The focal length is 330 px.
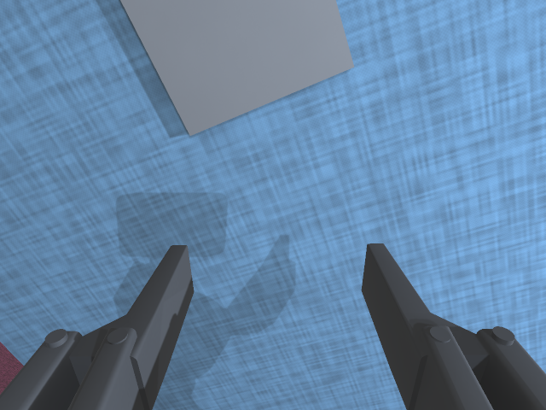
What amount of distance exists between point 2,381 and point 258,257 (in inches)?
81.40

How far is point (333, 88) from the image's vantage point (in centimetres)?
19.8

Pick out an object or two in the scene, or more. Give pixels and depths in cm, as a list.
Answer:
- tile (238,51): 18.4 cm

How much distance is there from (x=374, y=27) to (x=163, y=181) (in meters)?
0.16

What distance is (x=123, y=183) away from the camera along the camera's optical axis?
0.23 metres

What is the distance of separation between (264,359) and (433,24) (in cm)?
28.5

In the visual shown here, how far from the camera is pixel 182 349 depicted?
0.967 ft

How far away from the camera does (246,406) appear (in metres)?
0.33

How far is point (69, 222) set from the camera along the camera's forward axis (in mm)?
240

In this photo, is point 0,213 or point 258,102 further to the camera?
point 0,213

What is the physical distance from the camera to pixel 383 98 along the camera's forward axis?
7.87 inches

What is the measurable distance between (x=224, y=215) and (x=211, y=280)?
0.198 feet

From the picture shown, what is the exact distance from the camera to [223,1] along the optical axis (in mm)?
174

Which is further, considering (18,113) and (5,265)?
(5,265)

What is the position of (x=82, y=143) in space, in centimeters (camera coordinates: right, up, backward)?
(-12.6, 4.1, -21.5)

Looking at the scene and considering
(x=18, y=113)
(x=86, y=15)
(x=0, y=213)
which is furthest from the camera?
(x=0, y=213)

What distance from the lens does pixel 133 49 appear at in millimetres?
191

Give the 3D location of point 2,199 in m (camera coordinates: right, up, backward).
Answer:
(-0.193, 0.004, -0.233)
